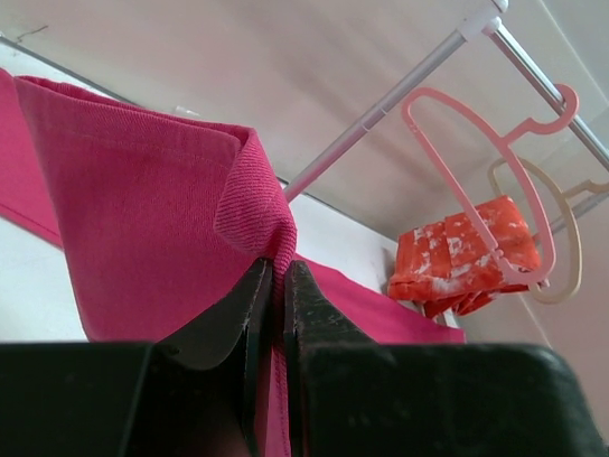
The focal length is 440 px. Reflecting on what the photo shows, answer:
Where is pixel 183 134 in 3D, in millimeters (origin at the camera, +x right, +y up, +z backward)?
(-48, 37, -172)

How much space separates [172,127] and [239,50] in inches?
23.43

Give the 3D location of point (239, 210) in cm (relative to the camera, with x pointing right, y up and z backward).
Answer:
(-2.3, 0.6, -15.0)

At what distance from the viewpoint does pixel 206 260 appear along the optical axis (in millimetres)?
181

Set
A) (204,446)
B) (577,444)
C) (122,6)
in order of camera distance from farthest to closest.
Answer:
(122,6) > (204,446) > (577,444)

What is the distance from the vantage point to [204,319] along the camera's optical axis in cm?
9.1

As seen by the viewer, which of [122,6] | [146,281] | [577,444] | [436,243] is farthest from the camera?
[436,243]

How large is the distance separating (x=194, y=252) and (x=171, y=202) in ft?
0.075

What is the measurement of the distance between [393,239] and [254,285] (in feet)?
3.514

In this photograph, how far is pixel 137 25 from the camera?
0.643m

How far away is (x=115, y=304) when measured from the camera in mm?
214

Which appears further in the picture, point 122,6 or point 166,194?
point 122,6

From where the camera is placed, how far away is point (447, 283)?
832mm

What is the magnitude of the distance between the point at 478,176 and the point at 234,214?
3.352 ft

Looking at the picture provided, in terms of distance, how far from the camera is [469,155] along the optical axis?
3.295ft

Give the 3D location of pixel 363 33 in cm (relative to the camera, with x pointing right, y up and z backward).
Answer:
(10.0, 33.2, -73.6)

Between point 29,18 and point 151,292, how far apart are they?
2.008ft

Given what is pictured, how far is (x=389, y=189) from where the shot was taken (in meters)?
1.033

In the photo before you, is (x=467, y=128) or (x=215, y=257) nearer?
(x=215, y=257)

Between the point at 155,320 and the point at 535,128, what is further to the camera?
the point at 535,128

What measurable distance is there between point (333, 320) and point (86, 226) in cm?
15.6

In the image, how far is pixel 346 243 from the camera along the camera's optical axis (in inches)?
36.51

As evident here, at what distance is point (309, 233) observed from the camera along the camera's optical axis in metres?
0.855
